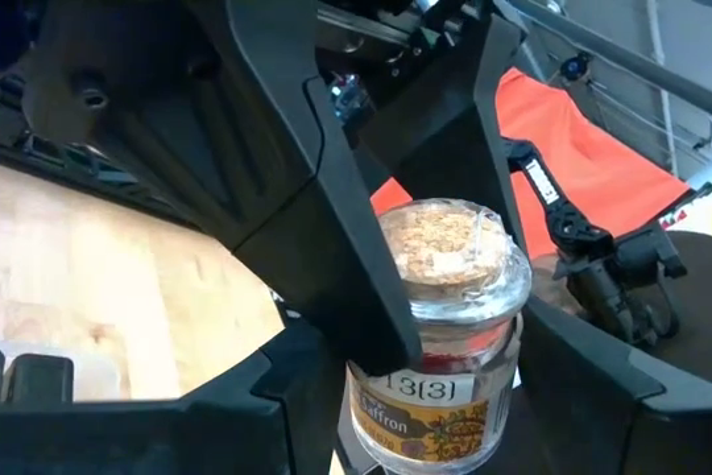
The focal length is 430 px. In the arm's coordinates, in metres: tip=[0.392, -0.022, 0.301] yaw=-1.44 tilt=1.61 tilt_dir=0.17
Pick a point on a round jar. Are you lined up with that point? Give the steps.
Round jar: pixel (446, 329)
Going straight down, the gripper lands: below the image
Gap right in the image ≈ -0.007 m
Gap up in the image ≈ -0.028 m (measured parallel to the ground, though from here the point appears above the landing spot)
Image right, in the arm's axes = (cos(yaw), sin(yaw)) = (cos(-1.44), sin(-1.44)) = (0.130, -0.991)
Image up, in the arm's axes = (-sin(yaw), cos(yaw)) = (0.991, 0.130)
Move = gap right * image right + gap up * image up = -0.007 * (0.130, -0.991) + (-0.028) * (0.991, 0.130) = (-0.029, 0.003) m
Goal = tip + move = (0.392, -0.022) + (-0.029, 0.003) = (0.363, -0.019) m
Distance to move = sqrt((-0.029)^2 + 0.003^2) = 0.029 m
Lined up (within 0.02 m)? 0.029 >= 0.02, so no
